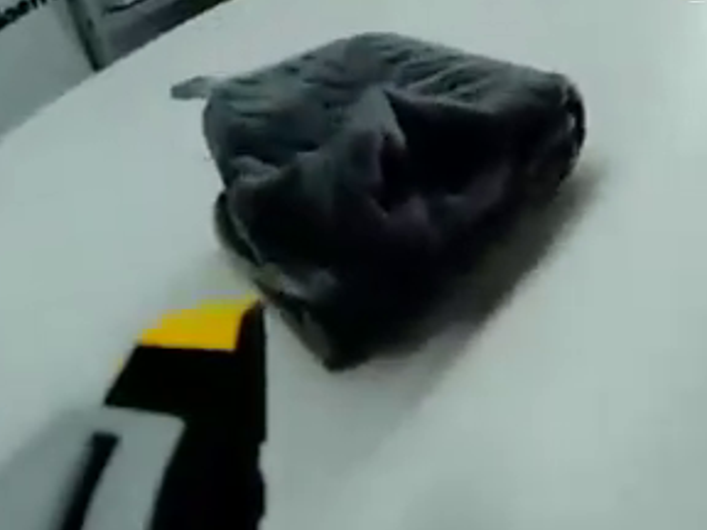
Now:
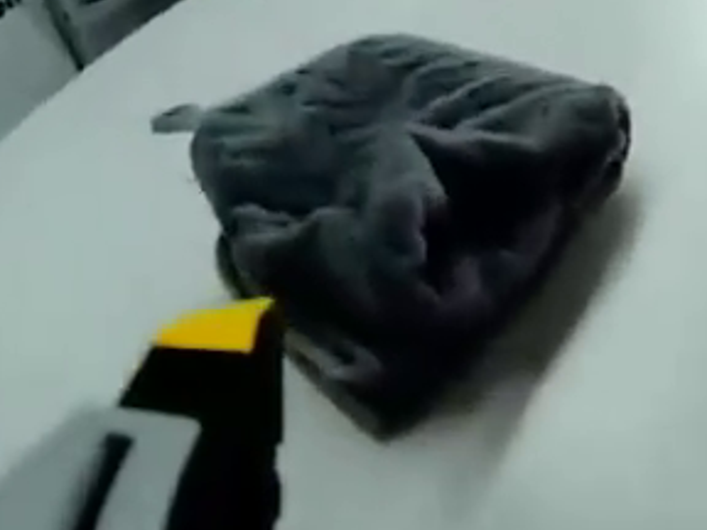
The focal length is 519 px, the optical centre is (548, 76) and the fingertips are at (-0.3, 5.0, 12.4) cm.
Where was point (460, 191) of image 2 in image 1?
[419, 141]
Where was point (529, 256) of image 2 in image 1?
[475, 203]
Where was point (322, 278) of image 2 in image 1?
[298, 203]
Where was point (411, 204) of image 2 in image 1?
[373, 135]
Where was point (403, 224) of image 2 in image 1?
[365, 148]
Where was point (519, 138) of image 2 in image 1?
[477, 105]
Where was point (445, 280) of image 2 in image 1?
[396, 207]
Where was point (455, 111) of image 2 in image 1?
[428, 89]
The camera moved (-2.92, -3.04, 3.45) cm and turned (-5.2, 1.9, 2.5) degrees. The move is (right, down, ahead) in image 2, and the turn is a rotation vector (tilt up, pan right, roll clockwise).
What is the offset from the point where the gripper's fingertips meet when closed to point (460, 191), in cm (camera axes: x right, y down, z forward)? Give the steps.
In image 1: (419, 141)
Lens distortion: small
Without the rotation = (419, 141) rotated by (5.2, -1.9, -2.5) degrees = (404, 100)
Parallax in y = 100 - 191 = -91 px
Pixels from centre = 100 - 76 = 24 px
Depth = (focal length * move down - pixels from centre * move ahead) / parallax = (519 * (-3.04) - 24 * 3.45) / (-91) = (-1577.76 - 82.8) / (-91) = -1660.56 / (-91) = 18.2 cm
Right of the camera: about -3.2 cm
Down from the camera: about 4.2 cm
From the fingertips = (right, down, depth) - fingertips = (-3.2, 4.2, 18.2) - (-0.3, 5.0, 12.4) = (-2.9, -0.8, 5.8) cm
Between the fingers? no
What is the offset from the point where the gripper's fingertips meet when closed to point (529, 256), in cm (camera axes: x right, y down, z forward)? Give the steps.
In image 1: (475, 203)
Lens distortion: small
Without the rotation = (475, 203) rotated by (5.2, -1.9, -2.5) degrees = (463, 158)
Parallax in y = 158 - 256 = -98 px
Pixels from centre = 158 - 76 = 82 px
Depth = (focal length * move down - pixels from centre * move ahead) / parallax = (519 * (-3.04) - 82 * 3.45) / (-98) = (-1577.76 - 282.9) / (-98) = -1860.66 / (-98) = 19.0 cm
Right of the camera: about -0.8 cm
Down from the camera: about 6.9 cm
From the fingertips = (right, down, depth) - fingertips = (-0.8, 6.9, 19.0) - (-0.3, 5.0, 12.4) = (-0.5, 1.9, 6.6) cm
Between the fingers? no
